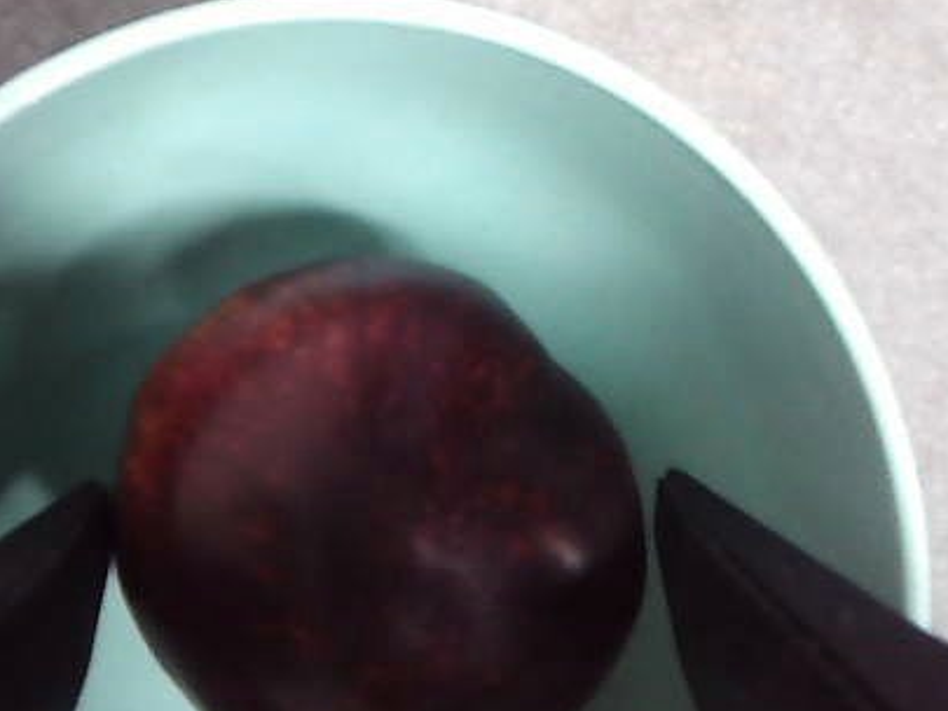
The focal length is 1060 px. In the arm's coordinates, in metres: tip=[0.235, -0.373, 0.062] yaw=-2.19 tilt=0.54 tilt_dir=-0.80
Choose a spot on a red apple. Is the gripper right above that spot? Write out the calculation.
Red apple: at (382, 548)
Going straight down, the gripper lands at: (396, 506)
Error right in the image ≈ -0.005 m
Error up in the image ≈ -0.002 m
Image right, in the arm's axes = (cos(yaw), sin(yaw)) = (cos(-2.19), sin(-2.19)) = (-0.580, -0.814)
Image up, in the arm's axes = (-sin(yaw), cos(yaw)) = (0.814, -0.580)
Move = error right × image right + error up × image up = -0.005 × (-0.580, -0.814) + (-0.002) × (0.814, -0.580) = (0.001, 0.005) m
Goal = tip + move = (0.235, -0.373) + (0.001, 0.005) = (0.236, -0.368) m
Distance to move = √(0.001² + 0.005²) = 0.005 m
Lined up (within 0.02 m)? 0.005 < 0.02, so yes
